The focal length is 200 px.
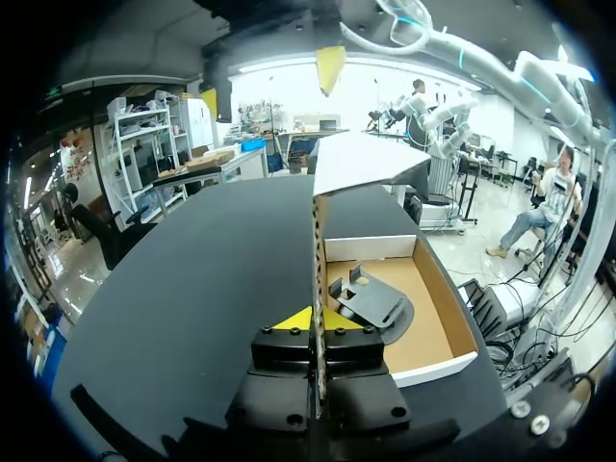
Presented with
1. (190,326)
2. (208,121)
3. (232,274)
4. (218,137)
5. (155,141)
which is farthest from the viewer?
(218,137)

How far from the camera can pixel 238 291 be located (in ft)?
0.888

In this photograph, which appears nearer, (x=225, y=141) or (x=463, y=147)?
(x=463, y=147)

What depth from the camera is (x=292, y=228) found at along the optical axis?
1.349 ft

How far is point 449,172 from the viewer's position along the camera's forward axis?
1.618 m

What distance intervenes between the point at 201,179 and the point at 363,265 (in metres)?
1.393

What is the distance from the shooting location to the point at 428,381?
5.58 inches

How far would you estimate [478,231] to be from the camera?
1.684 m

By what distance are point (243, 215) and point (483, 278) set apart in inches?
65.06

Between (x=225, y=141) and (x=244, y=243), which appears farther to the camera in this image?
(x=225, y=141)

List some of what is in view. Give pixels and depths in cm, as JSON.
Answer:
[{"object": "box", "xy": [433, 332], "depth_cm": 19.5}, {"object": "stand", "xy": [371, 302], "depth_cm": 23.5}]

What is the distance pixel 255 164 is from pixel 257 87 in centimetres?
227.1

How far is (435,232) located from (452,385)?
1.887 metres

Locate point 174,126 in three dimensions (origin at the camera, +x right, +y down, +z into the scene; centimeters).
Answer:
(-242.6, -190.3, 244.2)

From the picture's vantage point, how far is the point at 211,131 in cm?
349.7

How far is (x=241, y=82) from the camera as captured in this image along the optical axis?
11.481 feet

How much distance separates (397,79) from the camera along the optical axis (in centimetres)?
319.8

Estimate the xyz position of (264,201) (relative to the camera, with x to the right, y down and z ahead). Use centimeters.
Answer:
(-14.7, -10.1, 55.0)
